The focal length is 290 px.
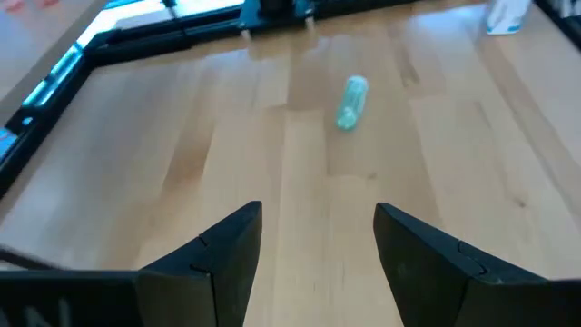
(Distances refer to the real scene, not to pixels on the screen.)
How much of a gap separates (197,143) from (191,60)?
198 millimetres

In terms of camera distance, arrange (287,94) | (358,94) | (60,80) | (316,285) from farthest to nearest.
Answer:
(60,80) > (287,94) > (358,94) > (316,285)

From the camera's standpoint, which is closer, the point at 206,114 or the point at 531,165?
the point at 531,165

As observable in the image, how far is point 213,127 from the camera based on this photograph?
0.377m

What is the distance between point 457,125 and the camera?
29.7cm

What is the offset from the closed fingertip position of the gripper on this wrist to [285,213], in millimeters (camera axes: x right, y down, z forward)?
(-17, 26, 171)

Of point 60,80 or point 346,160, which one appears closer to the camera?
point 346,160

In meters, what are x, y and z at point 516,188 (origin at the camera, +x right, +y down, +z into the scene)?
(0.190, 0.019, 0.246)

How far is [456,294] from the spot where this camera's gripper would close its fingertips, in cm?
5.6

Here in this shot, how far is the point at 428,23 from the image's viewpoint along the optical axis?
16.05 inches

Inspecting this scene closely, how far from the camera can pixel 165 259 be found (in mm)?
65

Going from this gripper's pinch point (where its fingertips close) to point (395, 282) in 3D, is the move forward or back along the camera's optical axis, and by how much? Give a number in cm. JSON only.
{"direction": "back", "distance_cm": 2.1}

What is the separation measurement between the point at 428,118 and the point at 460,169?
6.9cm

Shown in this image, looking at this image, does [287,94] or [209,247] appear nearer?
[209,247]

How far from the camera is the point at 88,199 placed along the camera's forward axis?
0.351m

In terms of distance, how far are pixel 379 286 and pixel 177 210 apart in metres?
0.214

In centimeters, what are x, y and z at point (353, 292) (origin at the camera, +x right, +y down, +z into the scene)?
(4.7, 9.8, 22.8)

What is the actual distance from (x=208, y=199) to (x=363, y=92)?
0.694 feet

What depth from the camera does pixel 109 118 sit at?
44.0cm

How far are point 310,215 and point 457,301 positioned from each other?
0.217 meters

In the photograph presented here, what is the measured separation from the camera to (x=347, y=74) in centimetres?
38.2

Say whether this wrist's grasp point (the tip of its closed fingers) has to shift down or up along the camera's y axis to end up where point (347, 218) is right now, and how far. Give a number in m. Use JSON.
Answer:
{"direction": "down", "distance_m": 0.028}

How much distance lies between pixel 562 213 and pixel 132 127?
0.485 meters

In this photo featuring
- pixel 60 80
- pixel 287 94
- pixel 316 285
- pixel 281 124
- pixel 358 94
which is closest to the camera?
pixel 316 285

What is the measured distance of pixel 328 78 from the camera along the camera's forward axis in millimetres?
385

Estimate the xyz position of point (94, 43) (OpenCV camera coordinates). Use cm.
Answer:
(-38.1, -23.6, 55.8)

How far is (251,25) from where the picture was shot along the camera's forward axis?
0.464 m
